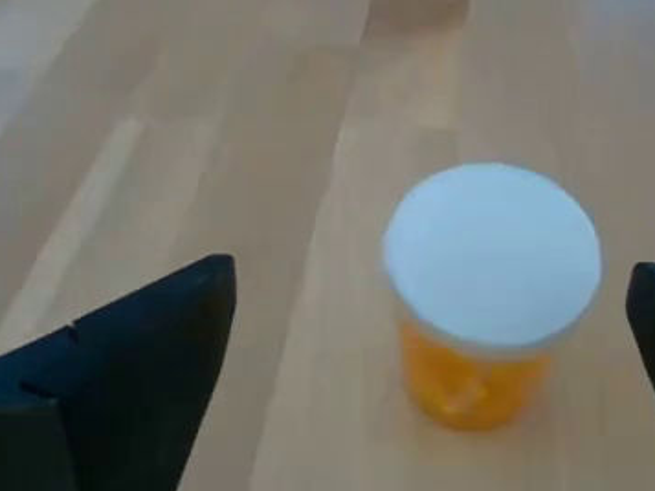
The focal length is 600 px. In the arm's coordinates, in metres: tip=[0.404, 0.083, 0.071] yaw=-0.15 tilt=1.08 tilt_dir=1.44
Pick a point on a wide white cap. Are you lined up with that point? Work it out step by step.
Wide white cap: pixel (490, 240)
Going straight down, the gripper lands at: (433, 322)
Error right in the picture ≈ 0.014 m
Error up in the picture ≈ 0.017 m
Picture right, in the arm's axes = (cos(yaw), sin(yaw)) = (cos(-0.15), sin(-0.15)) = (0.989, -0.149)
Picture up, in the arm's axes = (-sin(yaw), cos(yaw)) = (0.149, 0.989)
Move = error right · picture right + error up · picture up = 0.014 · (0.989, -0.149) + 0.017 · (0.149, 0.989) = (0.016, 0.015) m
Goal = tip + move = (0.404, 0.083) + (0.016, 0.015) = (0.420, 0.098) m
Length of the move = √(0.016² + 0.015²) = 0.022 m
Lined up (within 0.02 m)? 0.022 ≥ 0.02, so no
